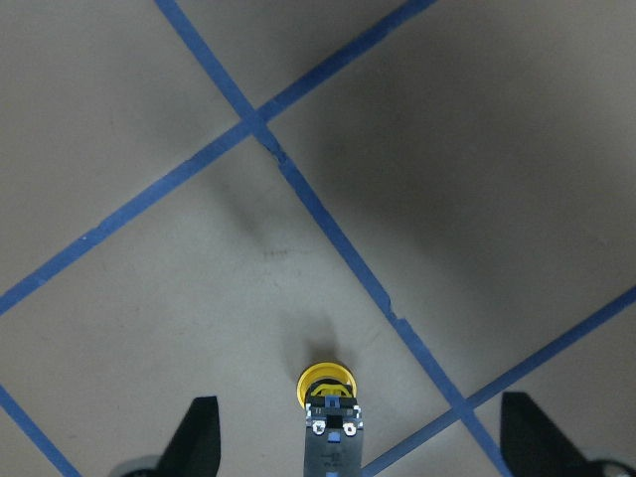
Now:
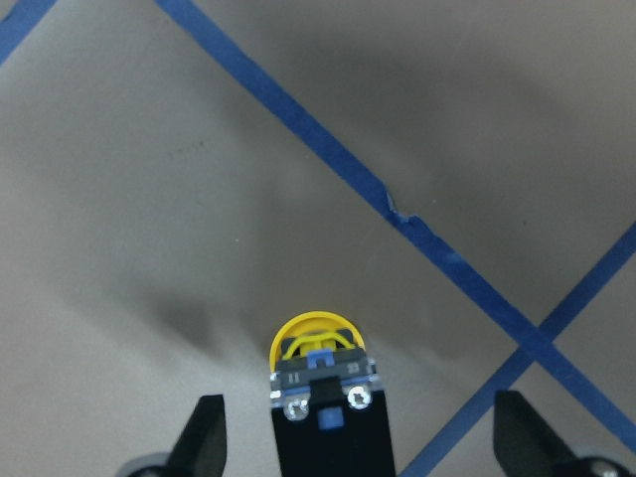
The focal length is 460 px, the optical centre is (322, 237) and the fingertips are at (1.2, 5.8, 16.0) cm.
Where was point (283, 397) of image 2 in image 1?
[311, 420]
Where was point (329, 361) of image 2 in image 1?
[337, 403]
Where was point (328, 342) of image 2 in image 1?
[337, 391]
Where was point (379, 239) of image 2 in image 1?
[378, 329]
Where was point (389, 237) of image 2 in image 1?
[385, 327]
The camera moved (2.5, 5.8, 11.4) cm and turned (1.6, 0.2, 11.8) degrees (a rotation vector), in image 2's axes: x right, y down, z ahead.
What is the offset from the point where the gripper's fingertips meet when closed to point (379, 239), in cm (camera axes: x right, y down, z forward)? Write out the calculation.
Match in image 1: (378, 329)
Lens distortion: small
Corrected for the turn = (378, 329) rotated by (-1.6, -0.2, -11.8) degrees = (396, 329)
Shift in y = 329 - 239 = 90 px
Pixels from centre = 329 - 237 = 92 px
Depth = (focal length * move down - pixels from centre * move ahead) / shift = (460 * 5.8 - 92 * 11.4) / 90 = (2668 - 1048.8) / 90 = 1619.2 / 90 = 18.0 cm
Right of the camera = (x - centre x) * depth / focal length = (379 - 322) * 18.0 / 460 = 2.2 cm
Down from the camera = (y - centre y) * depth / focal length = (239 - 237) * 18.0 / 460 = 0.1 cm
From the fingertips = (right, down, depth) - fingertips = (2.2, 0.1, 18.0) - (1.2, 5.8, 16.0) = (1.0, -5.7, 2.0) cm
Would the fingertips close on that exact spot? no
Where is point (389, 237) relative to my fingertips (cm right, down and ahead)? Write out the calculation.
Match in image 1: (385, 327)
Lens distortion: small
Corrected for the turn = (385, 327) rotated by (-1.6, -0.2, -11.8) degrees = (402, 326)
Shift in y = 326 - 237 = 89 px
Pixels from centre = 326 - 237 = 89 px
Depth = (focal length * move down - pixels from centre * move ahead) / shift = (460 * 5.8 - 89 * 11.4) / 89 = (2668 - 1014.6) / 89 = 1653.4 / 89 = 18.6 cm
Right of the camera = (x - centre x) * depth / focal length = (389 - 322) * 18.6 / 460 = 2.7 cm
Down from the camera = (y - centre y) * depth / focal length = (237 - 237) * 18.6 / 460 = 0.0 cm
From the fingertips = (right, down, depth) - fingertips = (2.7, 0.0, 18.6) - (1.2, 5.8, 16.0) = (1.5, -5.8, 2.6) cm
Would the fingertips close on that exact spot? no
